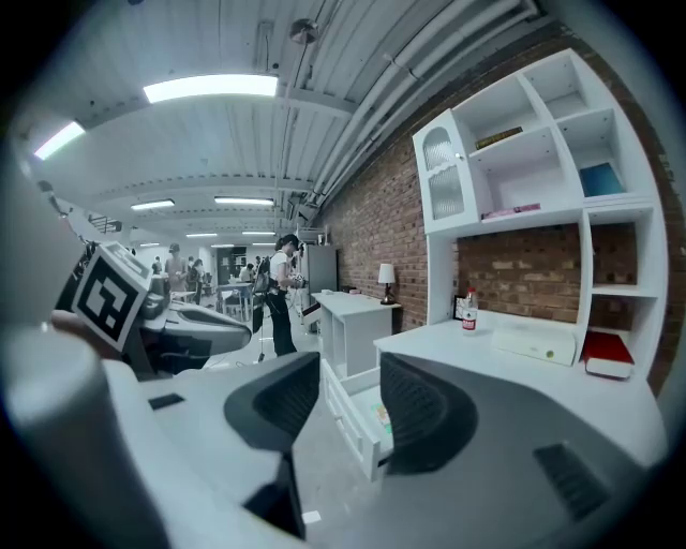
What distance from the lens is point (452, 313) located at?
0.90 m

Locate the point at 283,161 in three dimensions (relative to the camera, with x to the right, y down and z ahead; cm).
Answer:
(-107.7, -187.3, 228.6)

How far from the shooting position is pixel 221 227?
3.80m

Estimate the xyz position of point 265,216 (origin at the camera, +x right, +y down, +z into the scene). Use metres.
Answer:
(-2.294, -1.592, 4.072)

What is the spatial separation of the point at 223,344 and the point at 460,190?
3.033ft

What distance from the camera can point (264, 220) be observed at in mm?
4117

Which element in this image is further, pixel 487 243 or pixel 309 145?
pixel 309 145

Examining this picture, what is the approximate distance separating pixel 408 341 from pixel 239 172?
3.57 meters

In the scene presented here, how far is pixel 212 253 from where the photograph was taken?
3.74 m

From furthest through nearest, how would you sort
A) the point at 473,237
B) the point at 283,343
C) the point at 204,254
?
the point at 204,254, the point at 283,343, the point at 473,237

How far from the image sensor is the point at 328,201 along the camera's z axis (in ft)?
10.85

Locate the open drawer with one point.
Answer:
(348,424)

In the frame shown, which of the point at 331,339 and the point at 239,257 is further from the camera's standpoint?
the point at 239,257

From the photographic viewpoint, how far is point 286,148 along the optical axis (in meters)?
2.00

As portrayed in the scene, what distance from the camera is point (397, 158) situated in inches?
54.65

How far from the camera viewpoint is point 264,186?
2701mm

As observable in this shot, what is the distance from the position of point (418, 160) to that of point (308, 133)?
183.0 cm

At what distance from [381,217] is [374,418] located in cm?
169.8
